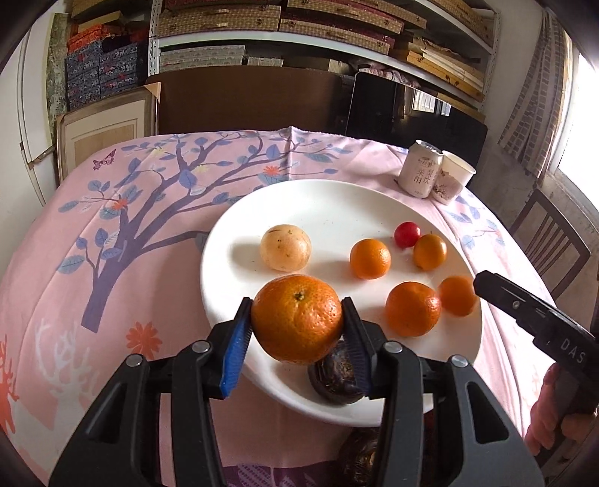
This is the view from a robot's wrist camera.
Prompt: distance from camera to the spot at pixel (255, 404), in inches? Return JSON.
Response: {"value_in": 4.9}

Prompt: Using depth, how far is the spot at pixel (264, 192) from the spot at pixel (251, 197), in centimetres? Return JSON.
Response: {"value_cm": 1.8}

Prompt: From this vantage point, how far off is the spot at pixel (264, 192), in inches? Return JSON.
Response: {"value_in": 9.1}

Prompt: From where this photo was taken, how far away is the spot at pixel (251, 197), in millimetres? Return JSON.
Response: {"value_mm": 220}

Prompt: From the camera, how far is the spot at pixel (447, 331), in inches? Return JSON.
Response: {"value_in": 6.5}

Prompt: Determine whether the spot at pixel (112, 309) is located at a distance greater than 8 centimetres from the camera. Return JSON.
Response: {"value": true}

